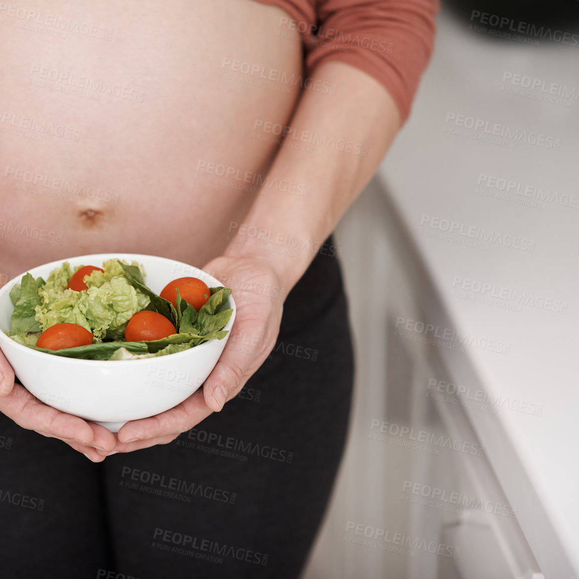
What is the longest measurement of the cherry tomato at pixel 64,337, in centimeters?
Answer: About 3.5 cm.
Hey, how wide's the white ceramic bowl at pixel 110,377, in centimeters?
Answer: About 13.6 cm.
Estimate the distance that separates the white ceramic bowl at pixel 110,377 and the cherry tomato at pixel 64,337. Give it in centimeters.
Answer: About 4.7 cm.
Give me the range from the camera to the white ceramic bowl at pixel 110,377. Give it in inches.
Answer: About 21.1 in.
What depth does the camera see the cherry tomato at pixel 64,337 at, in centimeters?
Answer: About 56.0 cm.
